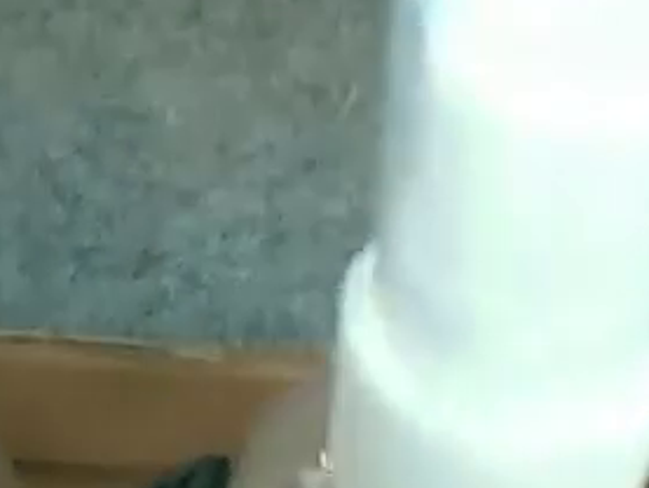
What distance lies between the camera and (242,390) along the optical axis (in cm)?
16.2

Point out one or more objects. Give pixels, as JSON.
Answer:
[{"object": "capped bottle", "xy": [514, 292]}]

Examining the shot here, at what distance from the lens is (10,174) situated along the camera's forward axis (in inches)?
8.79

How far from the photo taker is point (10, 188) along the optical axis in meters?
0.221

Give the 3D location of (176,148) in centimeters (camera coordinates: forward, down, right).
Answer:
(22.7, -2.0, -3.1)

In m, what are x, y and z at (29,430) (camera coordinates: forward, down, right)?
(0.176, 0.031, -0.049)

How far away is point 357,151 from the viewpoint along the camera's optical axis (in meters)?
0.228

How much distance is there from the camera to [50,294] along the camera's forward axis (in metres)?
0.209

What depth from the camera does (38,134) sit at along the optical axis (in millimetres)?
229

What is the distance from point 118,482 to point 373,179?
82 millimetres

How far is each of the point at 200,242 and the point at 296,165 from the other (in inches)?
1.08

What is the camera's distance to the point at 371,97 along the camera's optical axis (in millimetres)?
236

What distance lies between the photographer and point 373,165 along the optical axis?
22.6cm
